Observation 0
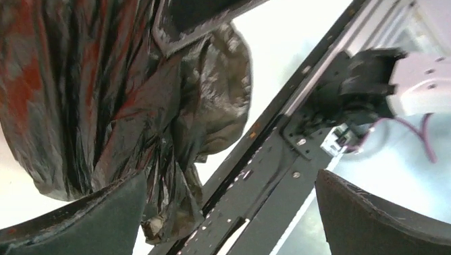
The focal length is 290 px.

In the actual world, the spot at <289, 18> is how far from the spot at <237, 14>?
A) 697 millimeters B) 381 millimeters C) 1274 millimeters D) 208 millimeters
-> B
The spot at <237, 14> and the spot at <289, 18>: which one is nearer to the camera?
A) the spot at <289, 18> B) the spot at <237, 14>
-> B
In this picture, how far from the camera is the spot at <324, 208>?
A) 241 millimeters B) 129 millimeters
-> B
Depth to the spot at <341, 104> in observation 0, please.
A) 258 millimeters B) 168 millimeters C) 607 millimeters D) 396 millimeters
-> D
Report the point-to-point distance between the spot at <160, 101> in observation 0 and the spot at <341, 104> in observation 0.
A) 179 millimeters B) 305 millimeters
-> B
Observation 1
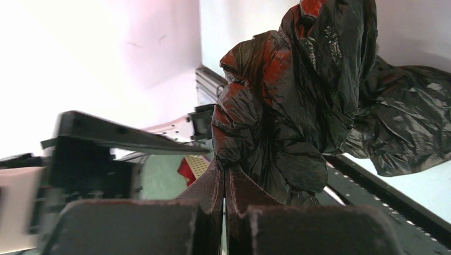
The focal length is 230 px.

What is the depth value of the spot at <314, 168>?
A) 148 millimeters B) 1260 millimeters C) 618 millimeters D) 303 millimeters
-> A
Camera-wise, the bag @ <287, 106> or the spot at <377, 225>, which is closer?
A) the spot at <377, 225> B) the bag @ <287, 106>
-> A
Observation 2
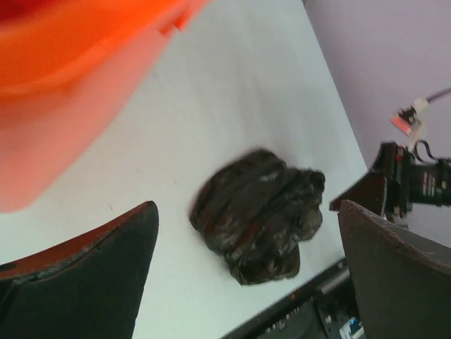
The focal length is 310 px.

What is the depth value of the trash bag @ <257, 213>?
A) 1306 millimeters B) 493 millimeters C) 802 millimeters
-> B
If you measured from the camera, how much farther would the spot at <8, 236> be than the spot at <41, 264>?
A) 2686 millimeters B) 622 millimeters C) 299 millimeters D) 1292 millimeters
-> C
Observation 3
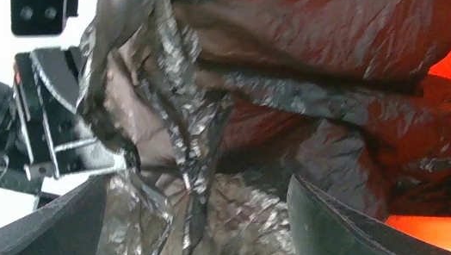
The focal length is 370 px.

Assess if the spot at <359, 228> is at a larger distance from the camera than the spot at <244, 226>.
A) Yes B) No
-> B
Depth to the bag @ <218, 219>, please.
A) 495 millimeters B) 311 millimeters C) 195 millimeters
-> C
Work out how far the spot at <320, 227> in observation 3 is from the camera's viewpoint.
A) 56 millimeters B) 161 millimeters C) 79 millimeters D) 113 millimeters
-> D
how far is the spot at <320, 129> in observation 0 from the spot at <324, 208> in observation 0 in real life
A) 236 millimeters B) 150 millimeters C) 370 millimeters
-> C
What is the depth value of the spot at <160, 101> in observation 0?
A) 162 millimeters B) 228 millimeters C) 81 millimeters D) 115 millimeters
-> A
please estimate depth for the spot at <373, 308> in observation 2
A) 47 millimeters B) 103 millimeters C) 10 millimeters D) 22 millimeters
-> B
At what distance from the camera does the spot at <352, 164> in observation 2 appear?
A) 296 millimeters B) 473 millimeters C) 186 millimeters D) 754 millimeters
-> D
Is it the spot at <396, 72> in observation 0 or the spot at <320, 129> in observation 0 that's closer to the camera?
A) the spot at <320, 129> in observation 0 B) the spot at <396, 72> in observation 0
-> B
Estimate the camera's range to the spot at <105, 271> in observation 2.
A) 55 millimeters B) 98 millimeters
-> B
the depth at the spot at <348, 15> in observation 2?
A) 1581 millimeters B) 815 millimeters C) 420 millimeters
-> B
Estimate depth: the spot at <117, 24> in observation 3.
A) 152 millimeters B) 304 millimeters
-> A
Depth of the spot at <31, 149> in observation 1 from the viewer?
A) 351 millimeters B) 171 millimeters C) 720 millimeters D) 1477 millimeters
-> C
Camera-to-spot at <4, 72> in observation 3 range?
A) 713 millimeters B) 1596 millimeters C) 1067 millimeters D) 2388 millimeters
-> A
